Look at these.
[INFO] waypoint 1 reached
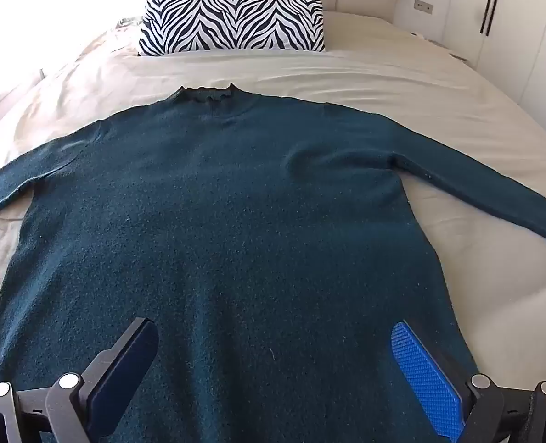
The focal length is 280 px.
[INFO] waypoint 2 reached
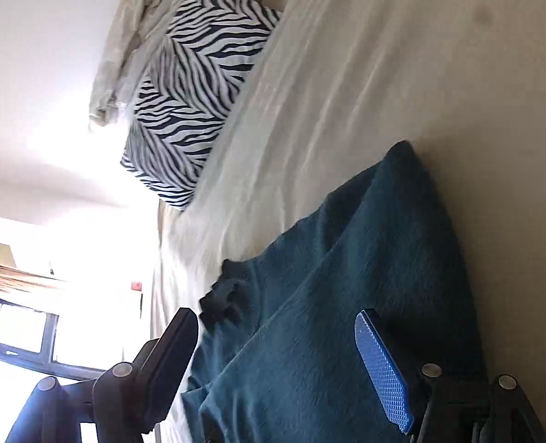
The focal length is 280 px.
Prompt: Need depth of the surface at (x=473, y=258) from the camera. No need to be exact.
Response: 123 millimetres

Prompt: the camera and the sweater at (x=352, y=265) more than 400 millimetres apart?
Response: no

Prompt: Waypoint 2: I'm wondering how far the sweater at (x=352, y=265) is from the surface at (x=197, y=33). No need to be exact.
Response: 643 millimetres

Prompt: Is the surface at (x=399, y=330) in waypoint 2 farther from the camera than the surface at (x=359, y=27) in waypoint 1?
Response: no

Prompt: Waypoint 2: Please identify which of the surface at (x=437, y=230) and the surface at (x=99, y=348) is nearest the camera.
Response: the surface at (x=437, y=230)

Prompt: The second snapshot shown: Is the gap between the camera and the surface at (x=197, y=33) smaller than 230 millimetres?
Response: no

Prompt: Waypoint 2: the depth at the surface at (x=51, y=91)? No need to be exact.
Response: 1469 millimetres

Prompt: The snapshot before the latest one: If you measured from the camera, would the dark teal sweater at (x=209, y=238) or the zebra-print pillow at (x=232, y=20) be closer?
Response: the dark teal sweater

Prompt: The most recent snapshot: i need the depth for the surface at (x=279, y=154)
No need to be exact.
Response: 359 millimetres

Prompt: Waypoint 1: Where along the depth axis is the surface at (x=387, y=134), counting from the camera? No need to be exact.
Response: 439 millimetres

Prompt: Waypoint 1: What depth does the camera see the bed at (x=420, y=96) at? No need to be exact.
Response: 621 millimetres

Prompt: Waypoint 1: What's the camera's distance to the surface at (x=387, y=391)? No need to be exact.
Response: 187 millimetres

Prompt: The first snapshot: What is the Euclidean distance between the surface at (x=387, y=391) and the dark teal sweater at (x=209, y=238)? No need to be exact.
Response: 225 millimetres

